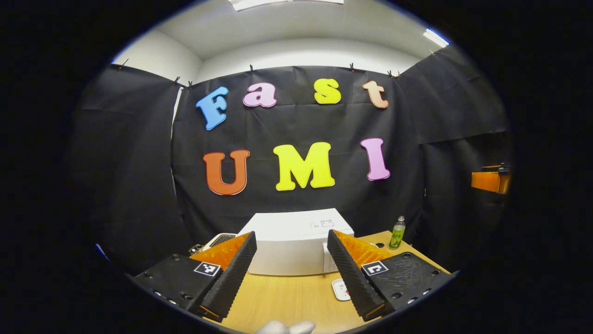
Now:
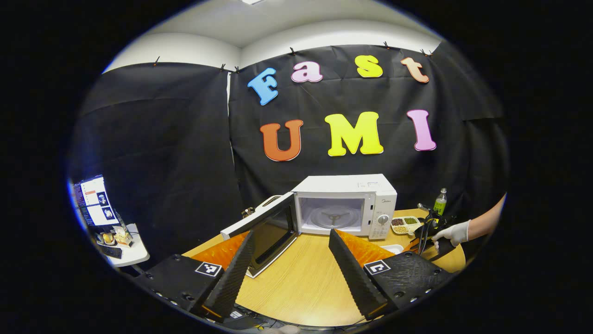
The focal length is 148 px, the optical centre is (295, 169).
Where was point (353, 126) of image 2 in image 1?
[303, 158]
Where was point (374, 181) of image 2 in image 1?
[327, 219]
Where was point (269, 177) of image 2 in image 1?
[213, 211]
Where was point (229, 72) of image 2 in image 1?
[181, 87]
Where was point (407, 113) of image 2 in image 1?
[361, 142]
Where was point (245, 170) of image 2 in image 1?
[187, 202]
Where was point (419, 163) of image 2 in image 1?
[372, 193]
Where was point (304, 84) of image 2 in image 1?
[255, 108]
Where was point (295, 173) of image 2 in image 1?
[241, 208]
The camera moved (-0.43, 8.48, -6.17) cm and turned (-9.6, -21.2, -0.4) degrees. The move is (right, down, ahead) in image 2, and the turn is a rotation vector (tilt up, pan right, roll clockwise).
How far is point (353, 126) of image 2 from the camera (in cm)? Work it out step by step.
Match in image 1: (303, 158)
Lens distortion: too large to triangulate
Depth by eye ~ 80.4 cm
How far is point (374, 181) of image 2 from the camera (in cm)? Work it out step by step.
Match in image 1: (327, 219)
Lens distortion: too large to triangulate
Depth by eye ~ 54.9 cm
